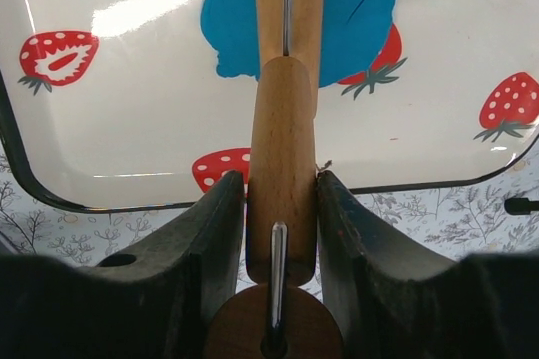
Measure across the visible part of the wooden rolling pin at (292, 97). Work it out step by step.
Actual span ~ 2.3 cm
Opposite edges: (256, 97), (316, 98)
Apparent span = sqrt((316 - 256)**2 + (98 - 97)**2) = 60 px
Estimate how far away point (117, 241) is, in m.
0.324
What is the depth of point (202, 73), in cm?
23.8
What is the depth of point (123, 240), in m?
0.324
